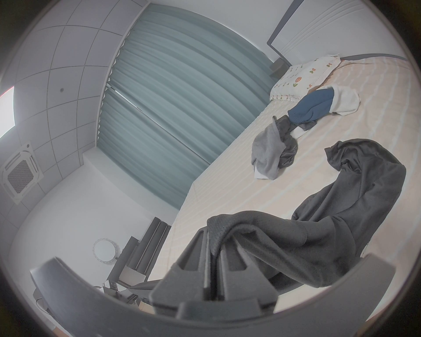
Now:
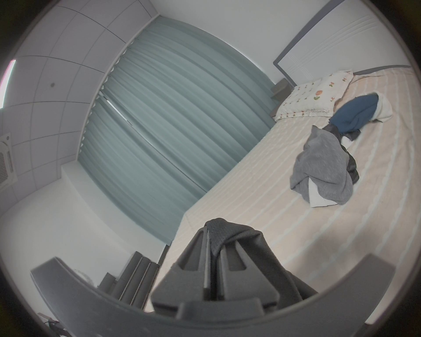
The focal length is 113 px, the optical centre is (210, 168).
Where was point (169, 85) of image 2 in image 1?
[170, 71]
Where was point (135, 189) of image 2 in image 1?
[150, 165]
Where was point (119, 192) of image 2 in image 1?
[137, 168]
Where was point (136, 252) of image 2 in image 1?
[155, 217]
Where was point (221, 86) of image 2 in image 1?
[218, 68]
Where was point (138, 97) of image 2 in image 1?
[143, 85]
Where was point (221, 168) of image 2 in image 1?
[223, 142]
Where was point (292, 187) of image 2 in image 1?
[252, 163]
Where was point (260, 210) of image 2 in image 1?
[232, 178]
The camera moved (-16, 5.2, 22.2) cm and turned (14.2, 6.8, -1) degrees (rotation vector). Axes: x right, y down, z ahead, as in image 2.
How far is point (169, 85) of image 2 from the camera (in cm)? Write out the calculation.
Match in image 1: (170, 71)
Lens distortion: too large to triangulate
Depth: about 120.5 cm
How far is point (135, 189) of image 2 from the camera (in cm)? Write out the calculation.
Match in image 1: (150, 165)
Lens distortion: too large to triangulate
Depth: about 168.9 cm
